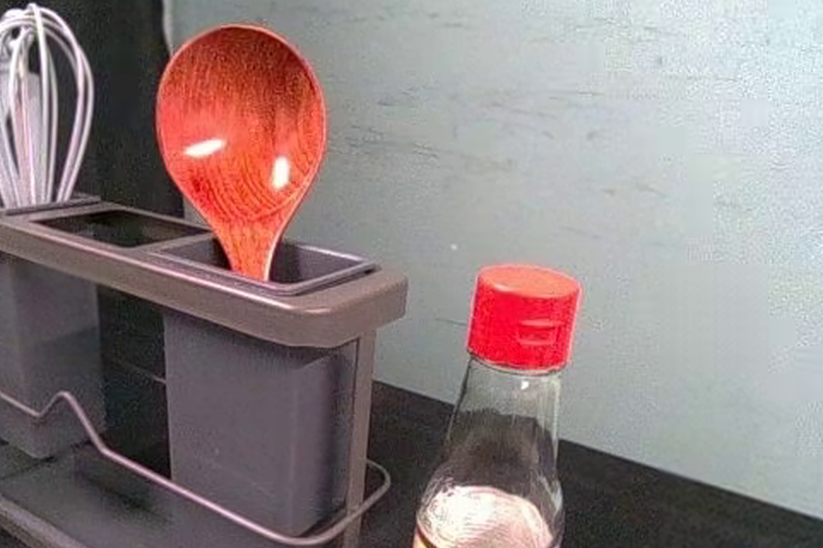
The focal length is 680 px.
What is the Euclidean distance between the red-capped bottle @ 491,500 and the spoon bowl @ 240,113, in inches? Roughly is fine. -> The distance separating the red-capped bottle @ 491,500 and the spoon bowl @ 240,113 is roughly 6 inches.
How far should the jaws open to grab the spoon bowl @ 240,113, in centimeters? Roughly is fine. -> The width of the spoon bowl @ 240,113 is 6 centimeters.
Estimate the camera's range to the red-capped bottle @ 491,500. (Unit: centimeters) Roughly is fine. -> The z-distance from the camera to the red-capped bottle @ 491,500 is 21 centimeters.
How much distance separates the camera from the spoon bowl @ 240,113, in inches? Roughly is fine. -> In this image, the depth of the spoon bowl @ 240,113 is roughly 10 inches.
